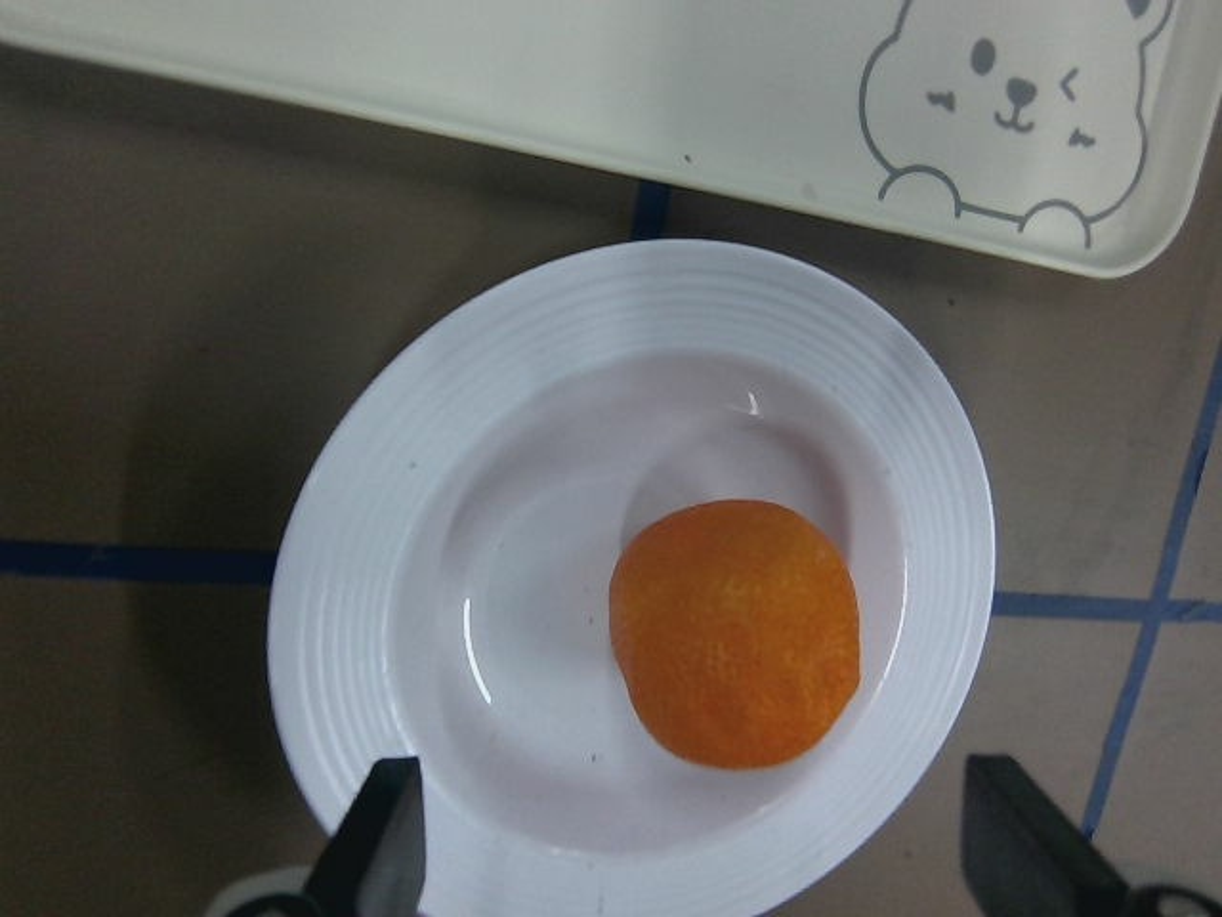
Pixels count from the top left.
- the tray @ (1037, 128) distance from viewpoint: 30.7cm
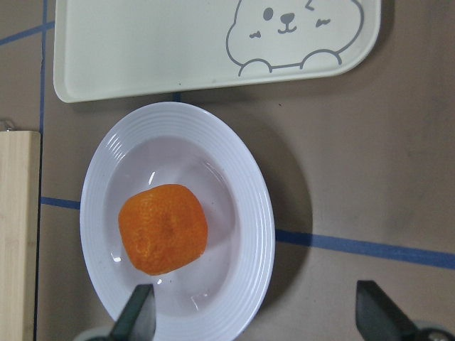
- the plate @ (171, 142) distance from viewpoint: 29.7cm
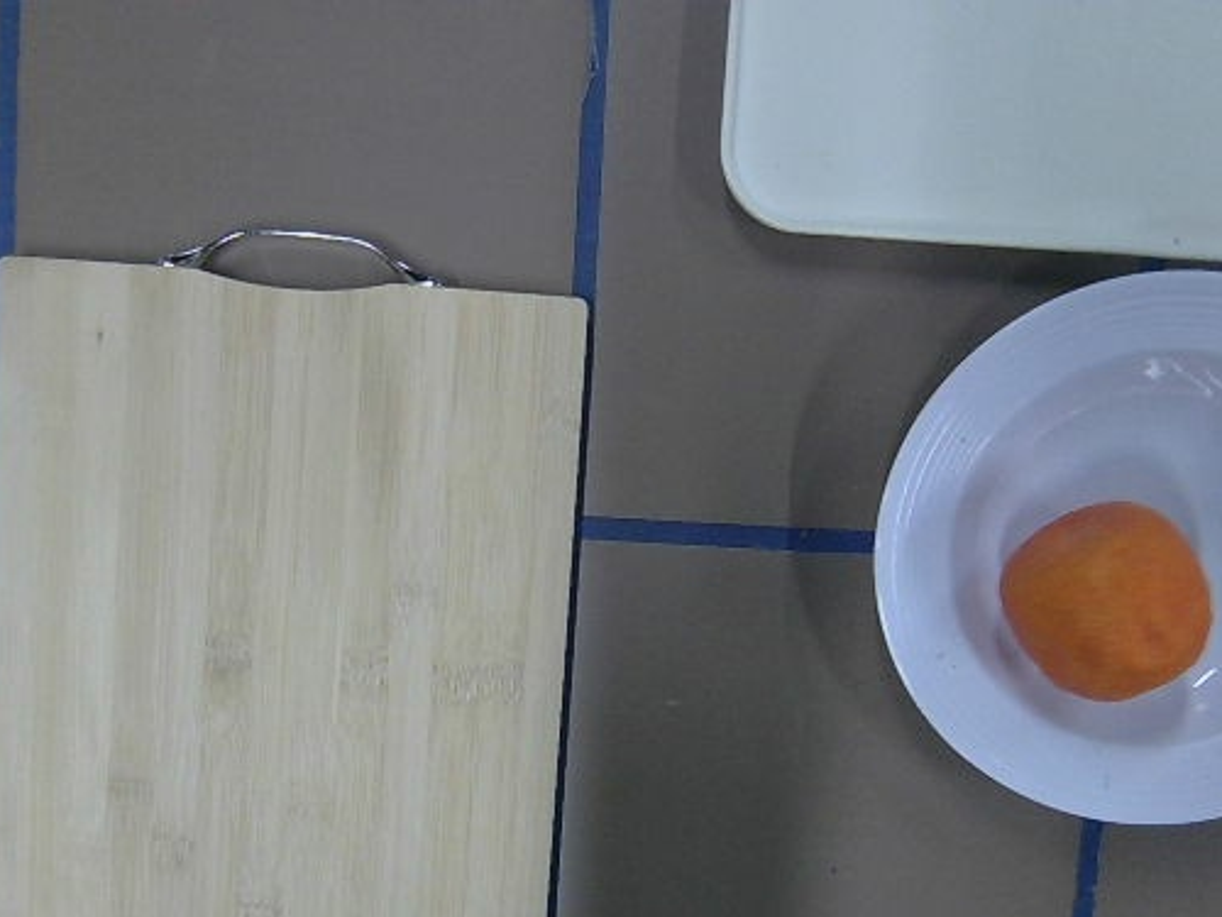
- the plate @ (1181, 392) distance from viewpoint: 46.6cm
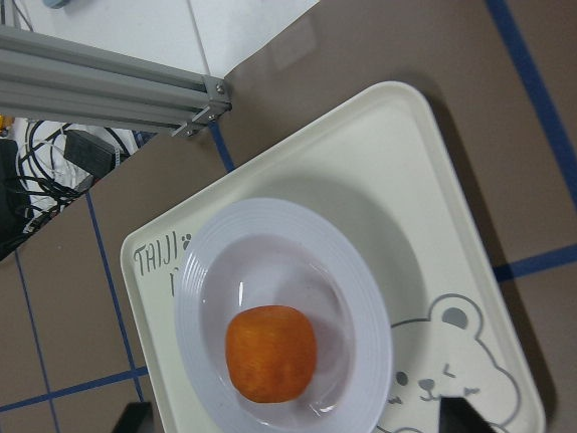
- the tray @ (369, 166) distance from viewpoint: 34.8cm
